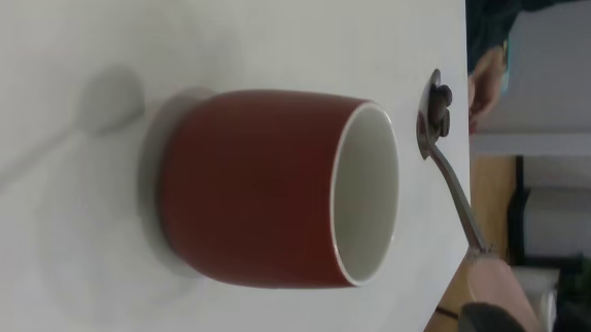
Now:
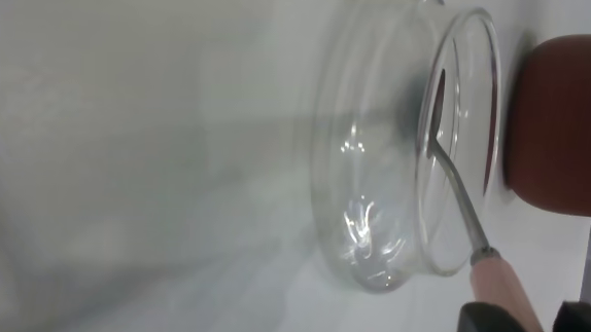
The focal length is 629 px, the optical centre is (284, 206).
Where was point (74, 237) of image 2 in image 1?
out of view
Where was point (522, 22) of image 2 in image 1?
[155, 90]
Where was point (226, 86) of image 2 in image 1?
out of view
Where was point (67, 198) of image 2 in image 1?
out of view
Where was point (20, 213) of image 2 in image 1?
out of view
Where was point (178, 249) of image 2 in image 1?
out of view
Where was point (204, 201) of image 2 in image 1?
out of view
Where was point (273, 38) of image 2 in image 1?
out of view
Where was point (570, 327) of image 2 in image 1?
on the gripper
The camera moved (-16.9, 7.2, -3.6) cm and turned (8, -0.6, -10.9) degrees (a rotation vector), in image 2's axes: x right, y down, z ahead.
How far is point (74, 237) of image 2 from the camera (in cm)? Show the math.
Same point in image 1: out of view, so can't triangulate
Estimated depth ≈ 10.5 cm
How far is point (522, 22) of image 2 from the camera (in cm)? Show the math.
Same point in image 1: (155, 90)
Lens distortion: small
With the camera's turn undone = (155, 90) rotated by (-8, 0.6, 10.9) degrees = (180, 158)
Parallax in x = 180 − 522 = -342 px
Pixels from centre = 180 − 284 = -104 px
Depth = (focal length × move right − pixels from centre × move ahead) ÷ parallax = (629 × (-16.9) − (-104) × (-3.6)) ÷ (-342) = (-10630.1 − 374.4) ÷ (-342) = -11004.5 ÷ (-342) = 32.2 cm
